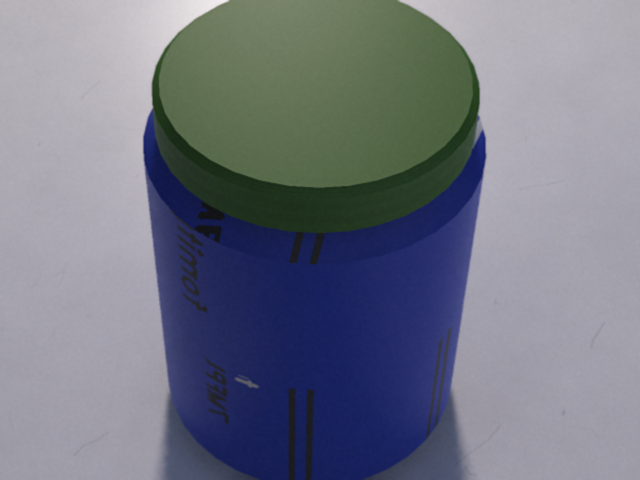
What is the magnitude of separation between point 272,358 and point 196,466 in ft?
0.228

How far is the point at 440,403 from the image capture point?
1.260 feet

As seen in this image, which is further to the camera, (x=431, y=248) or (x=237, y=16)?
(x=237, y=16)

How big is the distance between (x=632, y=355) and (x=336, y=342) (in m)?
0.134

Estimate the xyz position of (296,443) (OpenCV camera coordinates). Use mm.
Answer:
(-7, 57, 360)

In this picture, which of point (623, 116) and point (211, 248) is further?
point (623, 116)

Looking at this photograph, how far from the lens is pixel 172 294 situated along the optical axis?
13.57 inches

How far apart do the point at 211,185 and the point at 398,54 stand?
62 mm

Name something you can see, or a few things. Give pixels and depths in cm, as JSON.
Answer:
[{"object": "jar", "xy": [312, 229], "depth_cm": 30.2}]

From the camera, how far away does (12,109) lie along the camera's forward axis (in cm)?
49.5

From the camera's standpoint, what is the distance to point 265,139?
1.002 ft

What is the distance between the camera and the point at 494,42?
0.529 meters

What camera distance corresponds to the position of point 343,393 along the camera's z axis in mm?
344

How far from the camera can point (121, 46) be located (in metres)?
0.523

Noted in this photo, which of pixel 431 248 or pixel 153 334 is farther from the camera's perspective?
pixel 153 334

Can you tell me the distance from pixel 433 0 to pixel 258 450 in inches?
9.87

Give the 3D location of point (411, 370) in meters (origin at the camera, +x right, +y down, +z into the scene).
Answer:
(0.025, 0.035, 0.351)

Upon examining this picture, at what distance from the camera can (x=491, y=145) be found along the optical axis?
19.15 inches
